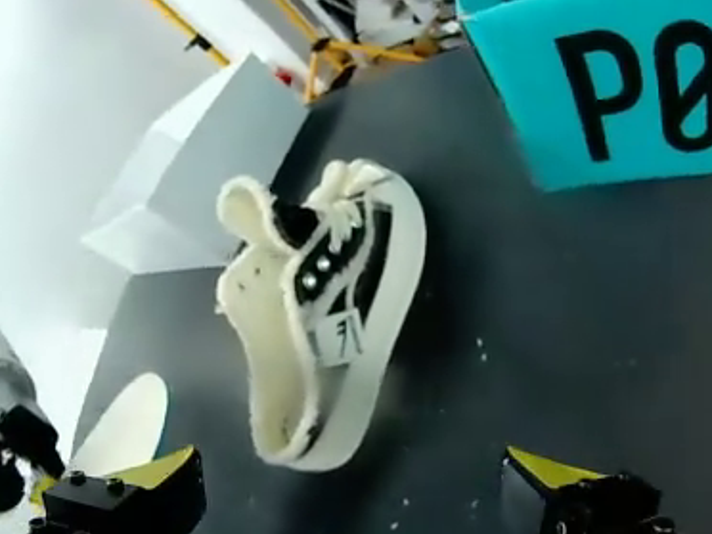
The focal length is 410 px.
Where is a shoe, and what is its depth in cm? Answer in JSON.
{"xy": [316, 301], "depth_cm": 25.3}
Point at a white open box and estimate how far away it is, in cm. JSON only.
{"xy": [200, 150], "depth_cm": 44.7}
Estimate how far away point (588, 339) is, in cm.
21.8
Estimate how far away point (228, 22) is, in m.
1.762
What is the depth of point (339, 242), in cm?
27.8
